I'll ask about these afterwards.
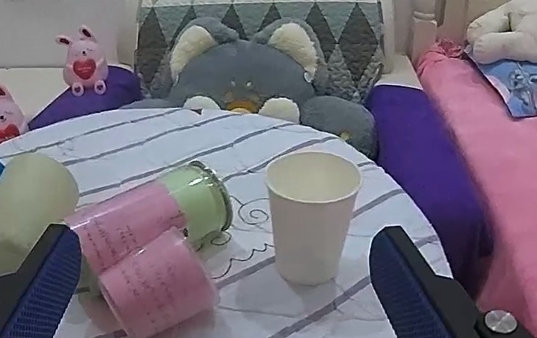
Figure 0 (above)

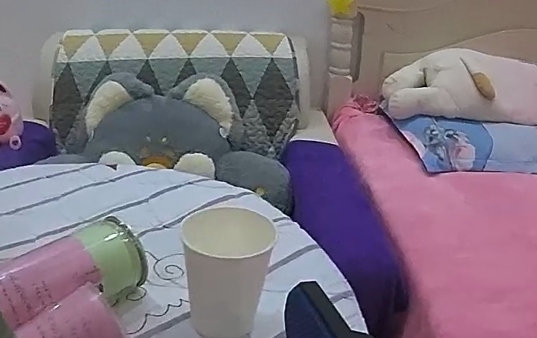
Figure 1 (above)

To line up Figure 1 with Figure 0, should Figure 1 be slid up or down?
up
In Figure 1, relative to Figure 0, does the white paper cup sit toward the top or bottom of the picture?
bottom
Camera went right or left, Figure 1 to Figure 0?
left
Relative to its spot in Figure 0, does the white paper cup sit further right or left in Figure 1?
left
